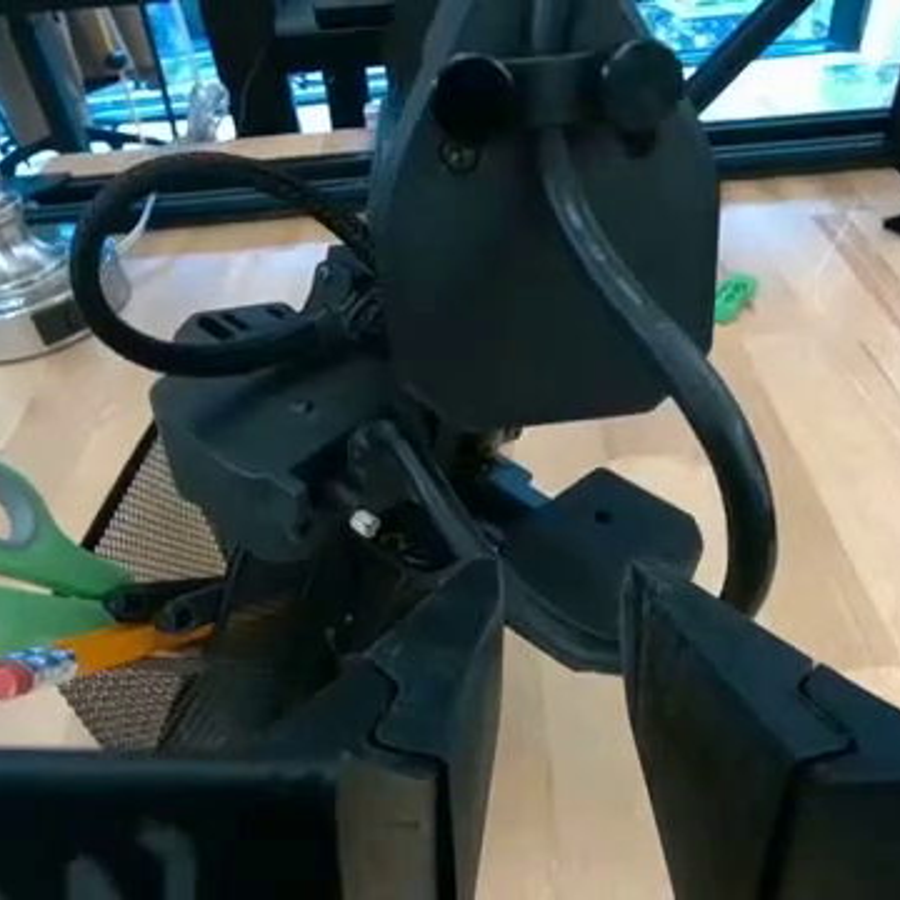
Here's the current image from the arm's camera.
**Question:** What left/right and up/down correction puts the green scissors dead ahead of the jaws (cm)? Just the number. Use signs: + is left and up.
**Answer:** (13.0, -5.2)

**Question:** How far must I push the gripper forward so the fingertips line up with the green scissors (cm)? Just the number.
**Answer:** 7.9

